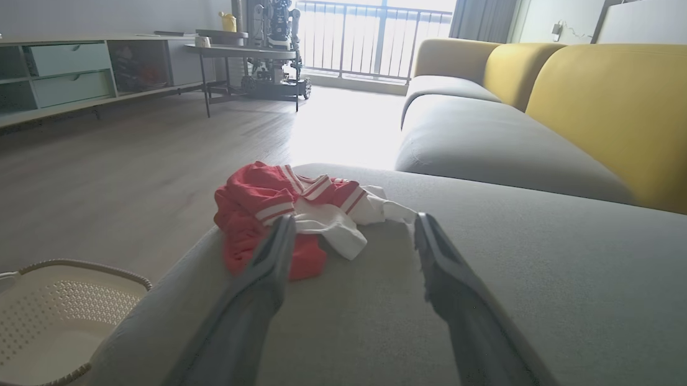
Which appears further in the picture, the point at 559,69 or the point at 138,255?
the point at 559,69

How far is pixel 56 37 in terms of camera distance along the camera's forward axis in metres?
1.370

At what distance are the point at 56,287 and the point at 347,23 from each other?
3500mm

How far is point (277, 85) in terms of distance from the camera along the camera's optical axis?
2633 millimetres

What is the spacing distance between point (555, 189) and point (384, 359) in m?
0.656

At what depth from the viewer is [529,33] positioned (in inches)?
88.89

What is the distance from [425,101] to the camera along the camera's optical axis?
1.371m

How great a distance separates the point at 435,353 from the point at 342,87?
346.8 cm

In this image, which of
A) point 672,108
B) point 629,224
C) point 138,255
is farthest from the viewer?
point 138,255

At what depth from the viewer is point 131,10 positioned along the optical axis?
200.0cm

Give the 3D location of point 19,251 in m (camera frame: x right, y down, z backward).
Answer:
(-0.901, 0.165, -0.828)

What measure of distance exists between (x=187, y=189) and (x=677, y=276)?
4.330 ft

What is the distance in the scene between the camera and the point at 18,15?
55.79 inches

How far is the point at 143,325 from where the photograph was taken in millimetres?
280

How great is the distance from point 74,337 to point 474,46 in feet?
8.968

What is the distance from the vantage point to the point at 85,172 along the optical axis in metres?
1.253

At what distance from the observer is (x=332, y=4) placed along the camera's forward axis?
3.278 metres

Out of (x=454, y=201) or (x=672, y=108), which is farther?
(x=672, y=108)

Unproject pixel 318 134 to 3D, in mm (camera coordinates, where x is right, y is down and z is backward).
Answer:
(-160, -370, -1896)

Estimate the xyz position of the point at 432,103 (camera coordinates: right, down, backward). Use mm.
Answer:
(378, -384, -1278)

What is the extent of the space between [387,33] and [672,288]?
355.0cm

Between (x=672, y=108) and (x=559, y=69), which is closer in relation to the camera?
(x=672, y=108)

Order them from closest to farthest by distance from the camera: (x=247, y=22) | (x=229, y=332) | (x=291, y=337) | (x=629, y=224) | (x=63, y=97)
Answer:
(x=229, y=332)
(x=291, y=337)
(x=629, y=224)
(x=63, y=97)
(x=247, y=22)
